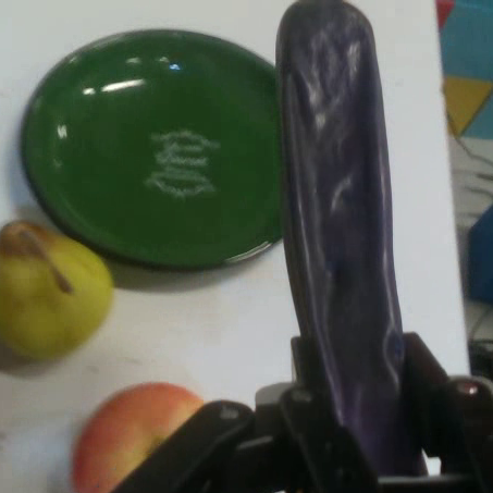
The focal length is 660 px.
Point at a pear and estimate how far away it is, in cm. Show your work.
Position in the image: (42, 291)
Edges: (17, 354), (69, 238)
Apparent span = √((69 - 17)² + (354 - 238)²) = 127 px
True span ≈ 7.5 cm
Depth = focal length × true span / apparent span = 660 × 7.5 / 127 = 39.0 cm
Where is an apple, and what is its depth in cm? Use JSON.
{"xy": [125, 440], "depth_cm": 33.3}
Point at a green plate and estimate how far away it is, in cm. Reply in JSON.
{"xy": [107, 121], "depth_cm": 51.1}
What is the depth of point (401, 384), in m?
0.166
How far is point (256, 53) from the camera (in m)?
0.544
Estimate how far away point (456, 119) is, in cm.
130.0
